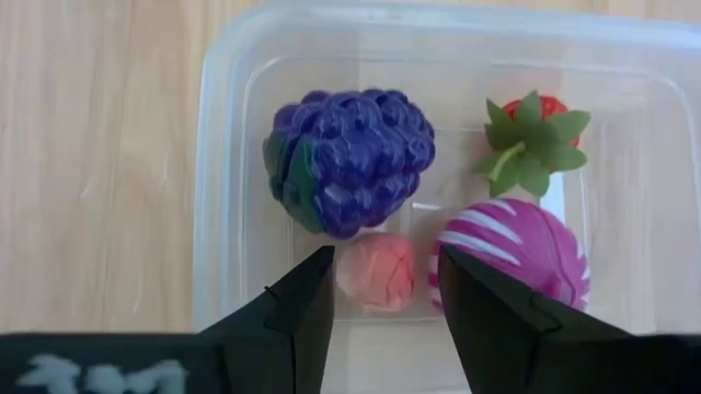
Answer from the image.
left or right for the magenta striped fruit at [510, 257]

Easy: right.

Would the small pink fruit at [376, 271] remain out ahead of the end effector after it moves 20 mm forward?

no

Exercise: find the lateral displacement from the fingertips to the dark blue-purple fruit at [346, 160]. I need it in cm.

Should be 1.2 cm left.

